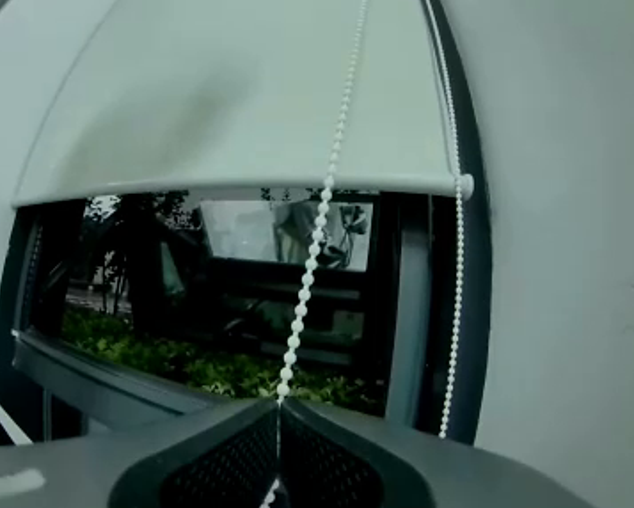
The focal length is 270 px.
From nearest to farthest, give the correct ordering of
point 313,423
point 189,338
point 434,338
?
1. point 313,423
2. point 434,338
3. point 189,338

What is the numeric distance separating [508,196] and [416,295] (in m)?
0.128

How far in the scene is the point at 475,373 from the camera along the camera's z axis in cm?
21.0

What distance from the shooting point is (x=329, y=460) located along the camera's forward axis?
7.5cm

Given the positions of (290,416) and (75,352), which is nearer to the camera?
(290,416)

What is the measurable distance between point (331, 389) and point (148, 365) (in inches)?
20.98

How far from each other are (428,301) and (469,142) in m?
0.171

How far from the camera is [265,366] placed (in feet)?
2.266

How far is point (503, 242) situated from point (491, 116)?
129mm

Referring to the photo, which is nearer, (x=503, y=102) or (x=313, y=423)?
(x=313, y=423)

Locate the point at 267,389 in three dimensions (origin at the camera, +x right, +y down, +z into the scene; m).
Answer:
(-0.122, 0.347, 0.627)

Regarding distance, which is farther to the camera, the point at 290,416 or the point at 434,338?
the point at 434,338

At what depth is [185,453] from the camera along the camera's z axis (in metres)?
0.056

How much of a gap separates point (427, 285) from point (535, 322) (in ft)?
0.384

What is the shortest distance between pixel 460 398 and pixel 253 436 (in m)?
0.204

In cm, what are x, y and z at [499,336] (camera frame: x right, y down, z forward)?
(15.7, 6.7, 20.3)

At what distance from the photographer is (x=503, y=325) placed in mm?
201

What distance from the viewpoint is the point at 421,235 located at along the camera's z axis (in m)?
0.284

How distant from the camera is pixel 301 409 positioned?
9.3 cm

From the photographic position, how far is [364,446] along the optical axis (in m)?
0.069

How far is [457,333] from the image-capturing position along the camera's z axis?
220mm

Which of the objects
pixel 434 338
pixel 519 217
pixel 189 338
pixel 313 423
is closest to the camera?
pixel 313 423

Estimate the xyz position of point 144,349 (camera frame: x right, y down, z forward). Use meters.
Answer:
(-0.540, 0.298, 0.713)
